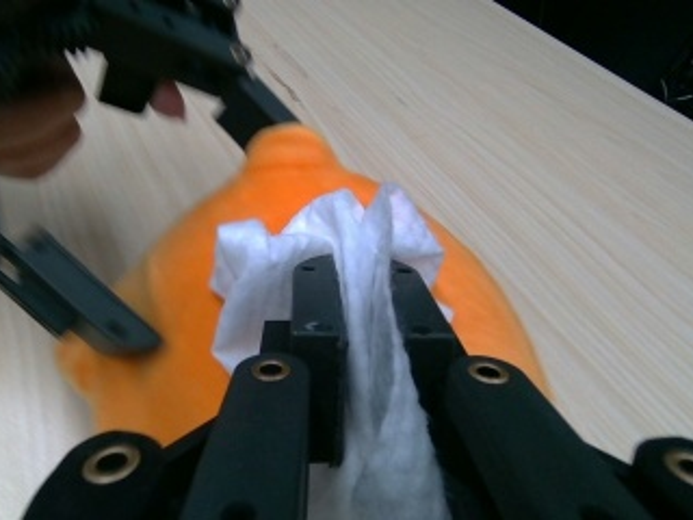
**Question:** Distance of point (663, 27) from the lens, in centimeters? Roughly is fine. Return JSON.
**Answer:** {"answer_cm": 136}

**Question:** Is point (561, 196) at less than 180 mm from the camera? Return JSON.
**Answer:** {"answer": false}

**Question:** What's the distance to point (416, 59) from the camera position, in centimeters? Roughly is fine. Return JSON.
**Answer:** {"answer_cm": 43}

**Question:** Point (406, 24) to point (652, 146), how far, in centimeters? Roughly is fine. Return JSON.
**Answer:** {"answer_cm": 25}

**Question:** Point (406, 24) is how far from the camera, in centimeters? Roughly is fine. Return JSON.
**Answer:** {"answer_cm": 48}

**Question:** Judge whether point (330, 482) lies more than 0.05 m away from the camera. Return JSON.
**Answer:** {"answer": true}

